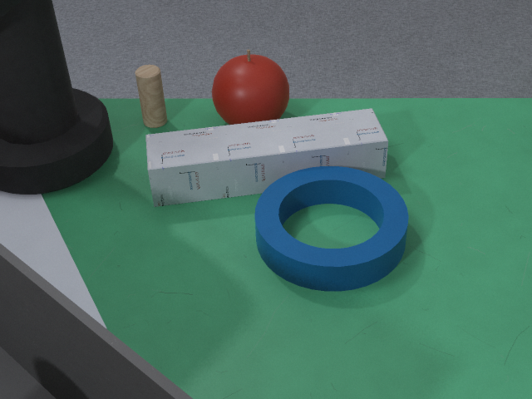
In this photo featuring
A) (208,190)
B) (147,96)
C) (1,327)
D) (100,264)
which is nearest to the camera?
(1,327)

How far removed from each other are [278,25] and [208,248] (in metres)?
1.925

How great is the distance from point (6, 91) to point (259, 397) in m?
0.302

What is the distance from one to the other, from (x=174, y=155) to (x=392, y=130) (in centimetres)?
20.2

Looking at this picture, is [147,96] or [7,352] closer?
[7,352]

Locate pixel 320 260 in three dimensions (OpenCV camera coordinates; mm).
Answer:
(37, 41, 498)

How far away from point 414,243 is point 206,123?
231 mm

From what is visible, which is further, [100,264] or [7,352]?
[100,264]

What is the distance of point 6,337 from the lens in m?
0.452

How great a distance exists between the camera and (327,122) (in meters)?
0.599

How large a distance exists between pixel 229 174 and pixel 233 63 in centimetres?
11.2

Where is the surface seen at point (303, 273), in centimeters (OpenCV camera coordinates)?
(2.6, 5.1, 50.4)

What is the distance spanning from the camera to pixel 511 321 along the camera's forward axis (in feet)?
1.586

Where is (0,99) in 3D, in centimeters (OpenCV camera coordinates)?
(-20.3, -7.7, 56.7)

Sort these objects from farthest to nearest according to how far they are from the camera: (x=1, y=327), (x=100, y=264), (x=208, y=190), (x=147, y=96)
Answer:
(x=147, y=96) > (x=208, y=190) > (x=100, y=264) > (x=1, y=327)

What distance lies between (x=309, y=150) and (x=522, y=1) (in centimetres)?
213.8

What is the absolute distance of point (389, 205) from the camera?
0.539 m

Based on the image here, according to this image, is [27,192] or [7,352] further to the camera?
[27,192]

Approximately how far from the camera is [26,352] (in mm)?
436

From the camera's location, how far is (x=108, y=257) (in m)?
0.542

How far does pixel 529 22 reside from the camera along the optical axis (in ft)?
7.664

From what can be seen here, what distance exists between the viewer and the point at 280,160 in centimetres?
57.3

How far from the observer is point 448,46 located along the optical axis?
2.234 metres
